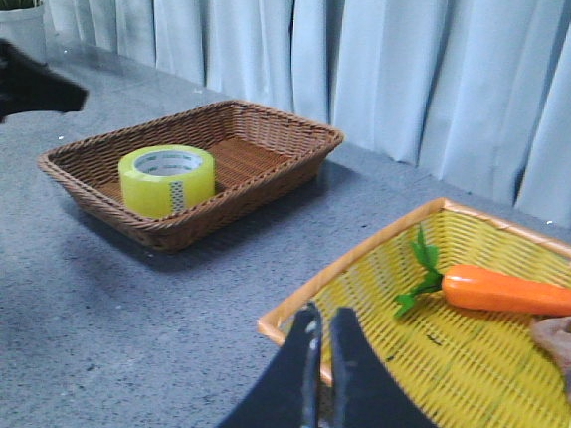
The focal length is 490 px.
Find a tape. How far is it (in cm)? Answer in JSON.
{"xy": [164, 178], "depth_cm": 55.0}
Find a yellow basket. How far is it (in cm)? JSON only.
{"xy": [472, 369], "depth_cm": 41.3}
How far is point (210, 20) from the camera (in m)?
0.981
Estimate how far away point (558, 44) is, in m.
0.570
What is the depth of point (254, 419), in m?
0.071
